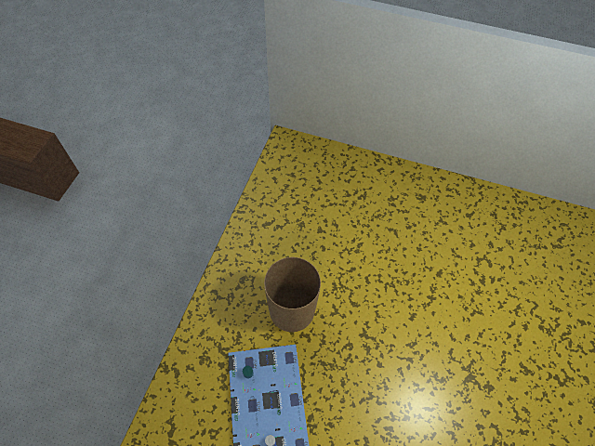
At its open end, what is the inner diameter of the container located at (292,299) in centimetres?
8 cm
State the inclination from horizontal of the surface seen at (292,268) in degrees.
88 degrees
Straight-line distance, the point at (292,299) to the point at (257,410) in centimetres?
19 cm
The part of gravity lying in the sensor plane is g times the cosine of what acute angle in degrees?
59 degrees
